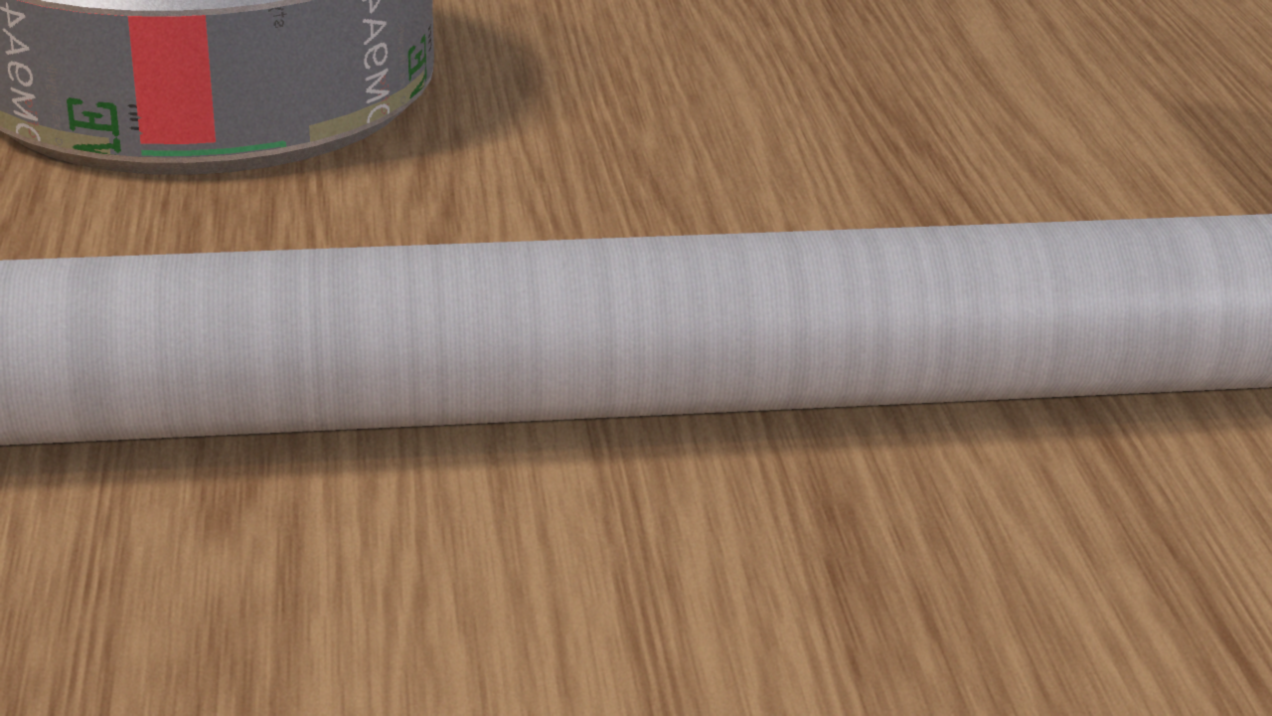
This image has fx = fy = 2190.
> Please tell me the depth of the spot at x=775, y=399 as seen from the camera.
299 mm
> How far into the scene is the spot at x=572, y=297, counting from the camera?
290 mm
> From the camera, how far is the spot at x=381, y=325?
287 mm
